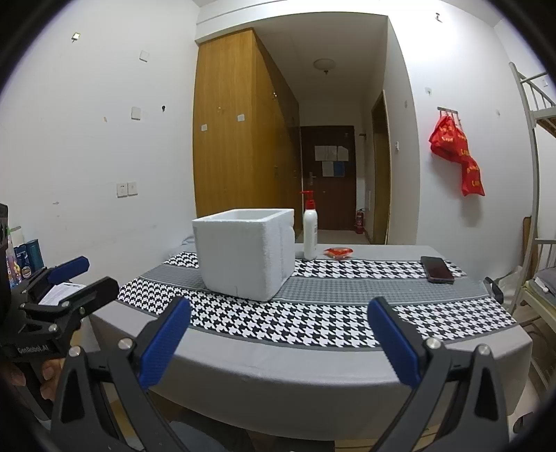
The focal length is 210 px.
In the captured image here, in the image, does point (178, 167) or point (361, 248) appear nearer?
point (361, 248)

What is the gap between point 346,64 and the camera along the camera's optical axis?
2004 mm

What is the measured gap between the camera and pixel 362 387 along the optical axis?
7.81 inches

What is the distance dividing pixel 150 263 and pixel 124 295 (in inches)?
41.40

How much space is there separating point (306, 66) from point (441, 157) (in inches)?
84.32

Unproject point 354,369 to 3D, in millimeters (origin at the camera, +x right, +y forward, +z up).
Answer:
(99, 225, -173)

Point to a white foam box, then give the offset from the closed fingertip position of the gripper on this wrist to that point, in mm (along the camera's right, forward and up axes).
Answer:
(243, 252), offset (-66, 263, 7)

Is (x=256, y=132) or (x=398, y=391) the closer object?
(x=398, y=391)

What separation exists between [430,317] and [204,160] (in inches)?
74.29

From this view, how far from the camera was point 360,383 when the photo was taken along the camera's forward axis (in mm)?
202

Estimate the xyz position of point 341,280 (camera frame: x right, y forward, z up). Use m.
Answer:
(0.149, 0.484, -0.103)

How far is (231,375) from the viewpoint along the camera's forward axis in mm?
236

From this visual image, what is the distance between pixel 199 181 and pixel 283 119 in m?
1.514

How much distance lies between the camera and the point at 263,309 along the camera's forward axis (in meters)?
0.386

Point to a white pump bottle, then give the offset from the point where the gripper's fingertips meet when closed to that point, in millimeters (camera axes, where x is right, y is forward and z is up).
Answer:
(310, 231), offset (90, 471, 50)

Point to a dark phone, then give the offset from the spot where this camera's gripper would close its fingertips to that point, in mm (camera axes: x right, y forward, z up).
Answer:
(437,269), offset (422, 318, -52)

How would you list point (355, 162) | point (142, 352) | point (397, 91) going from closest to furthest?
point (142, 352), point (397, 91), point (355, 162)

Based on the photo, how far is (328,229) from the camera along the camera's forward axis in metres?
4.127

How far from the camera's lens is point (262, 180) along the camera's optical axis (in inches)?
73.20

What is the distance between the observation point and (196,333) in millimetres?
310

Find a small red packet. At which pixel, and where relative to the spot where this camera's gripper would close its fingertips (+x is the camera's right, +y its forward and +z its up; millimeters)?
(338,252), offset (175, 483, -11)
